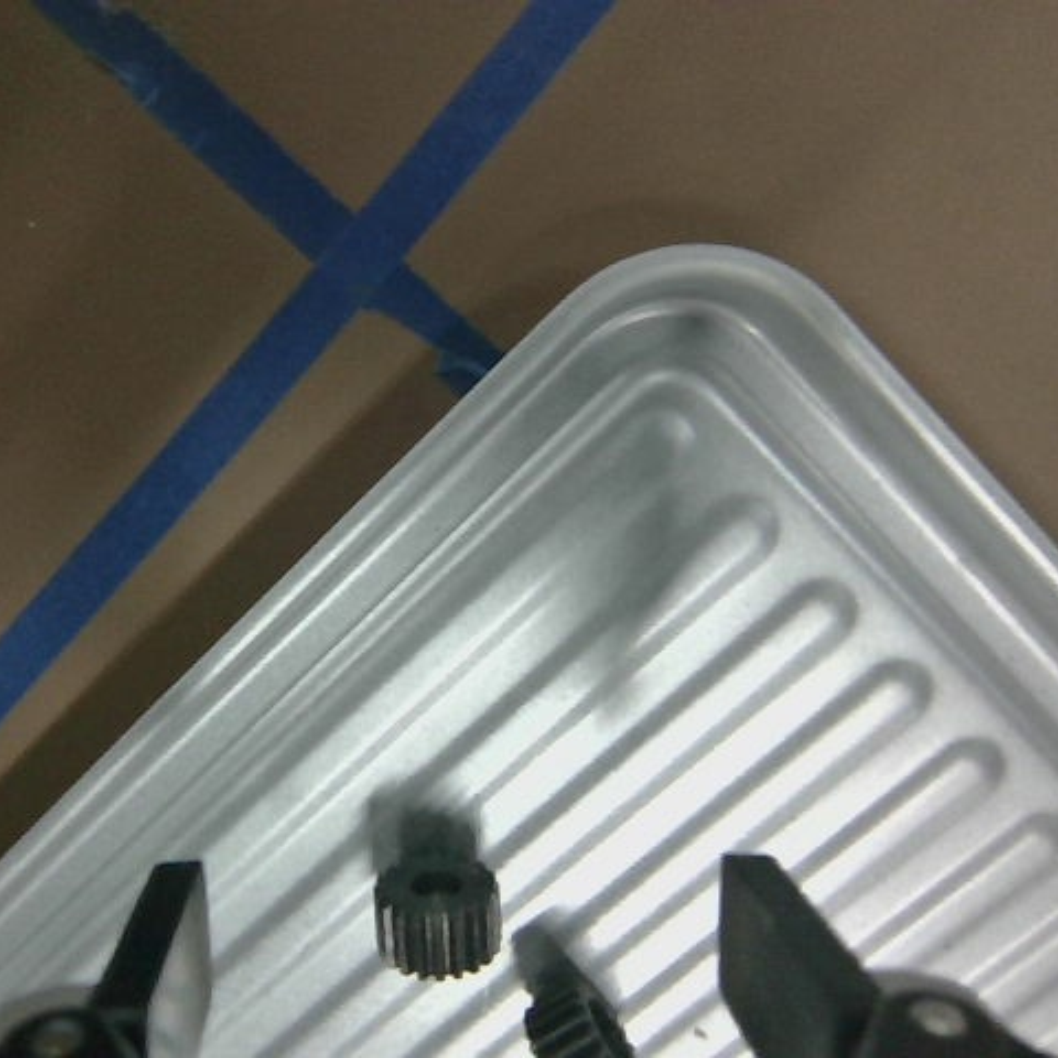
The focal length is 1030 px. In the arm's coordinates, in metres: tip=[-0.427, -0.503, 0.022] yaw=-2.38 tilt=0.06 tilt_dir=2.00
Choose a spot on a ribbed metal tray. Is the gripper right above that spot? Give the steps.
Ribbed metal tray: at (691, 600)
Where the gripper would land: (451, 822)
Error right in the image ~ 0.041 m
Error up in the image ~ 0.041 m
Image right, in the arm's axes = (cos(yaw), sin(yaw)) = (cos(-2.38), sin(-2.38)) = (-0.724, -0.690)
Image up, in the arm's axes = (-sin(yaw), cos(yaw)) = (0.690, -0.724)
Move = error right * image right + error up * image up = 0.041 * (-0.724, -0.690) + 0.041 * (0.690, -0.724) = (-0.001, -0.058) m
Target = tip + move = (-0.427, -0.503) + (-0.001, -0.058) = (-0.428, -0.561) m
Distance to move = sqrt((-0.001)**2 + (-0.058)**2) = 0.058 m
Lined up (within 0.02 m)? 0.058 >= 0.02, so no
